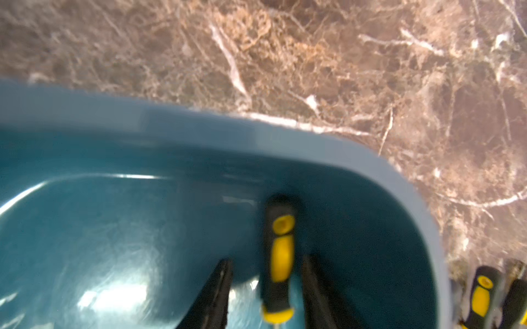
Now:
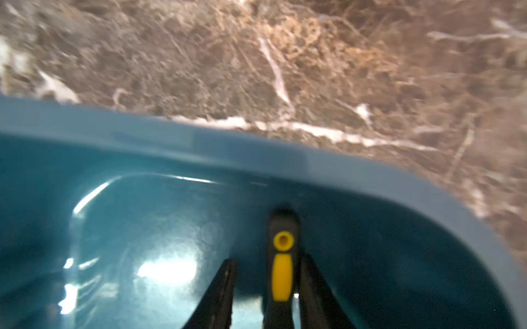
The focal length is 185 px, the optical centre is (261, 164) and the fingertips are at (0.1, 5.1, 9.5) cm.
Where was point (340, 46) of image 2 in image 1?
[289, 41]
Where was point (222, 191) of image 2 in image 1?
[182, 187]
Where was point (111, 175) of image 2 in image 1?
[34, 181]
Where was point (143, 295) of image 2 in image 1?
[92, 319]
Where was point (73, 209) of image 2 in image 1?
out of view
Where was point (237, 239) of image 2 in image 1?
[203, 236]
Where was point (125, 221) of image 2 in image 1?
[58, 235]
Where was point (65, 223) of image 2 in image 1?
out of view
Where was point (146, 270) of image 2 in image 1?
[94, 289]
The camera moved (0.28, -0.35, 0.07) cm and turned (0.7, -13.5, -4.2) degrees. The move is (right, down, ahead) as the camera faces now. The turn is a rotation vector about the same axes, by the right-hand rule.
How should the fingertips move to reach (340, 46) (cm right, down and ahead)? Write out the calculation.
In image 1: (289, 41)
Lens distortion: small
With the camera's turn undone = (289, 41) rotated by (-0.7, 13.5, 4.2) degrees = (345, 40)
Disparity in y = 40 - 46 = -6 px, too small to triangulate
Depth by eye ~ 9.7 cm
Right of the camera ~ 4.2 cm
Down from the camera ~ -5.8 cm
From the fingertips = (right, down, depth) - fingertips = (4.2, -5.8, 9.7) - (0.1, 5.1, 9.5) = (4.1, -10.9, 0.2) cm
If I closed now, would that point be between the fingertips? no
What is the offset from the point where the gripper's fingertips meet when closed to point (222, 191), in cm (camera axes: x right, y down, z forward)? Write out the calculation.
In image 1: (182, 187)
Lens distortion: small
With the camera's turn undone = (182, 187) rotated by (-0.7, 13.5, 4.2) degrees = (228, 184)
Disparity in y = 184 - 191 = -7 px, too small to triangulate
Depth by eye ~ 9.2 cm
Right of the camera ~ -2.0 cm
Down from the camera ~ 1.2 cm
From the fingertips = (right, down, depth) - fingertips = (-2.0, 1.2, 9.2) - (0.1, 5.1, 9.5) = (-2.1, -3.9, -0.3) cm
If I closed now, would that point be between the fingertips? no
